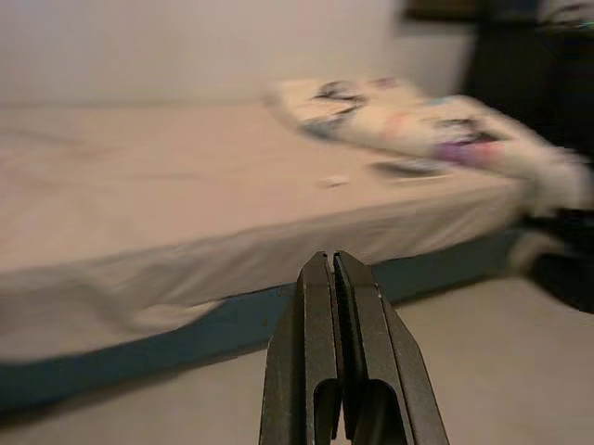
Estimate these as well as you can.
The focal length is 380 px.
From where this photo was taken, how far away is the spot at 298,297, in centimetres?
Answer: 8.8 cm
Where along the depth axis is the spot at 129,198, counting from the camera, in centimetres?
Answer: 87.5 cm
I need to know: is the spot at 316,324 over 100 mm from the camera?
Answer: Nope
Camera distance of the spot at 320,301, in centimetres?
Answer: 8.3 cm
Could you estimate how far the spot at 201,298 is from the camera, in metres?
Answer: 0.831 m
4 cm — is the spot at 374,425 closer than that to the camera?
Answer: Nope
